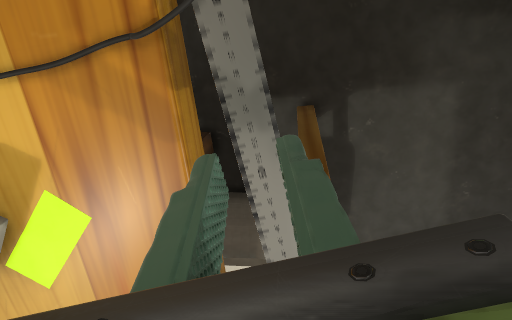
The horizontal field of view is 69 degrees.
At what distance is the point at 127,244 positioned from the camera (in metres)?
0.25

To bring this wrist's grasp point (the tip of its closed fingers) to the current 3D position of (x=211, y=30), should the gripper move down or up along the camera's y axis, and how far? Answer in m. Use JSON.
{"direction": "up", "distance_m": 0.071}

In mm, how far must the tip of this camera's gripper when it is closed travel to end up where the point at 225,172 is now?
900

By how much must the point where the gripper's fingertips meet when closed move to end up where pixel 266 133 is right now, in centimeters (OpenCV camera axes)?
(0.8, -1.9, 2.9)

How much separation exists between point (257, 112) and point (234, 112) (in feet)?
0.04

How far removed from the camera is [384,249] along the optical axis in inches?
2.77

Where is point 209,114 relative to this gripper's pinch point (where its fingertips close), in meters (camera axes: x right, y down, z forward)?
(-0.125, -0.128, 0.833)

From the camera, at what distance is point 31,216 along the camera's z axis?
9.68 inches

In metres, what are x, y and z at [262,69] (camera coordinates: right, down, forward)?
(0.004, -0.049, 0.201)

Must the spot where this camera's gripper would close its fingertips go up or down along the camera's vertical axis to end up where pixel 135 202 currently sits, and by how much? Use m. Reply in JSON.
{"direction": "down", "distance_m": 0.023}

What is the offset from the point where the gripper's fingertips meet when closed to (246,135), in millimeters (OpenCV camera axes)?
(-3, -18, 29)

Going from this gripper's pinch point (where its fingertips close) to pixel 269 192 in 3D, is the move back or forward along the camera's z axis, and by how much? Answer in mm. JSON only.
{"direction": "forward", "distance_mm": 43}

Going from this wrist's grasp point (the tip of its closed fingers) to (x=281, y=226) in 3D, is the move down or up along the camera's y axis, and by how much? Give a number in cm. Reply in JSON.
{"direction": "down", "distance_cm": 3.9}

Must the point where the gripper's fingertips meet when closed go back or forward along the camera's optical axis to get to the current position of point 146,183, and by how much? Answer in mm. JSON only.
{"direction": "forward", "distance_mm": 43}

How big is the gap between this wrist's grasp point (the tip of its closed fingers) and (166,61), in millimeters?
75

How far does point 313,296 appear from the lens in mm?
64

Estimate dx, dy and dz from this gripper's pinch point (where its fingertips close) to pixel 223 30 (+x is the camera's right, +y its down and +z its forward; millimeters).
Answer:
(-15, -71, 8)

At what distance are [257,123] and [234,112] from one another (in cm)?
1.5

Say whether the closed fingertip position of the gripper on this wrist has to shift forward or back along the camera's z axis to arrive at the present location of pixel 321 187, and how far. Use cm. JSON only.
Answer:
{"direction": "back", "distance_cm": 6.4}

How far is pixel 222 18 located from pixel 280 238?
137 millimetres
